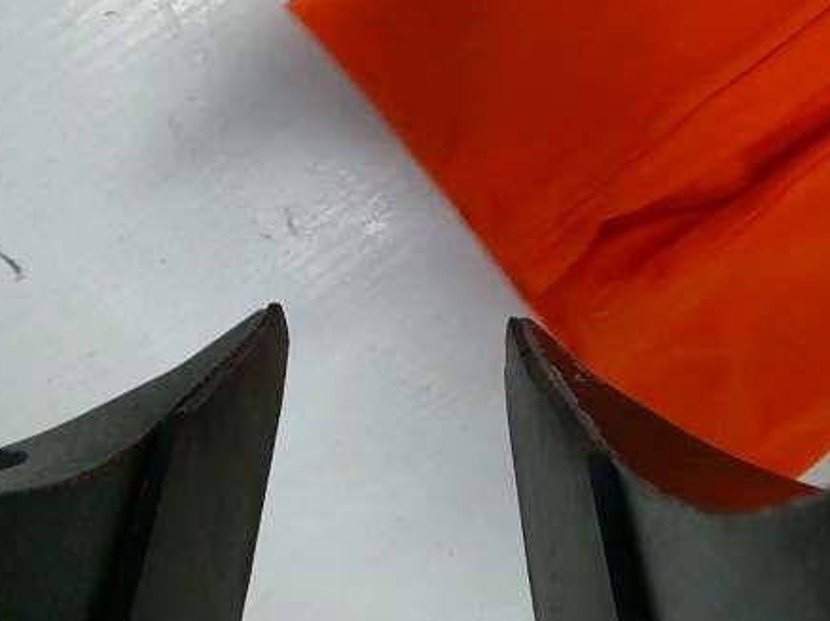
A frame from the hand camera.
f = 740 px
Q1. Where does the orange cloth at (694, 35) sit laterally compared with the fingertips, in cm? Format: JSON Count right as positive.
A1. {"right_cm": 7}

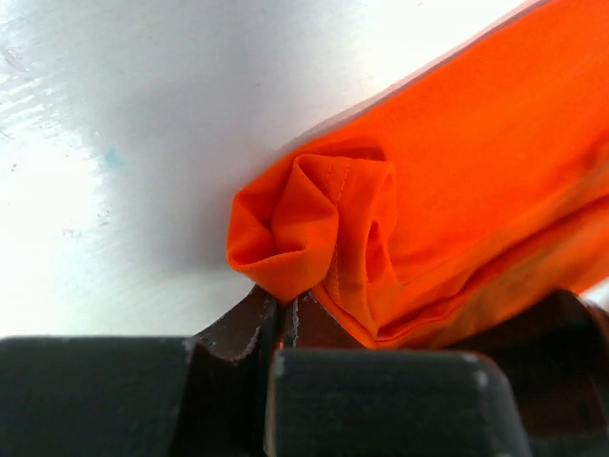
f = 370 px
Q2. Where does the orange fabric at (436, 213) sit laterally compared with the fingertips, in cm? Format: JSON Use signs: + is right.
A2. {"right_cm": 7}

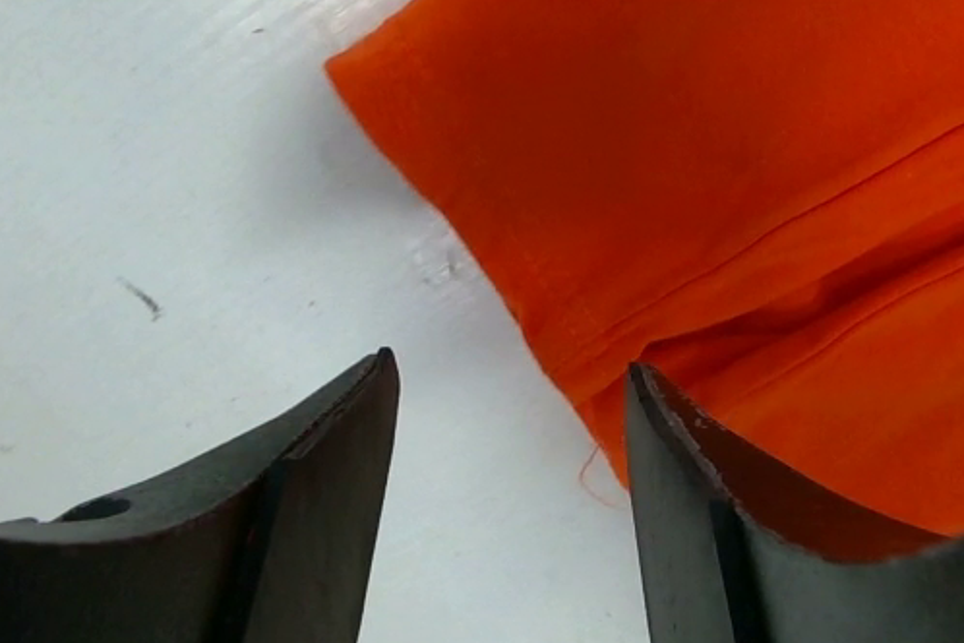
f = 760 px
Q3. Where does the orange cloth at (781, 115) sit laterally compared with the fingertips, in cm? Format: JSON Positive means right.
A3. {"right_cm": 6}

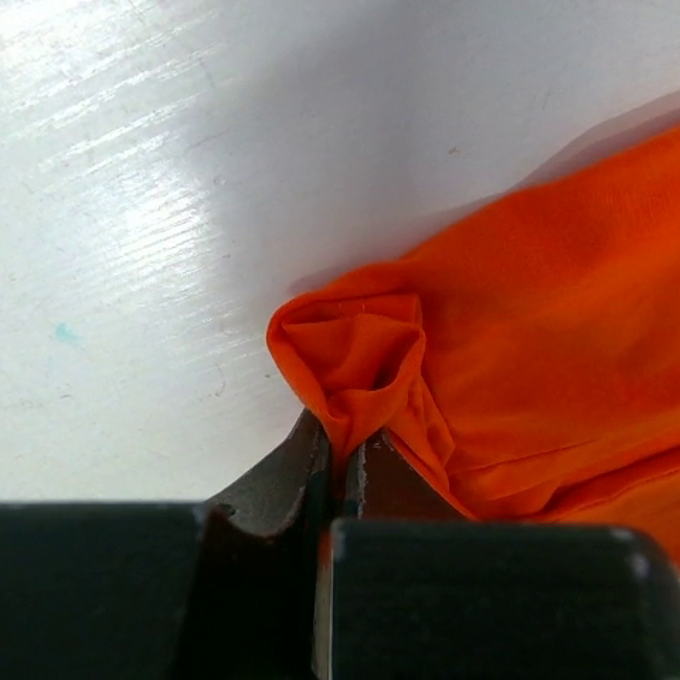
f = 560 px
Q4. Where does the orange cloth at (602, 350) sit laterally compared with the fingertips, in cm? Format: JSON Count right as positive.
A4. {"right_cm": 7}

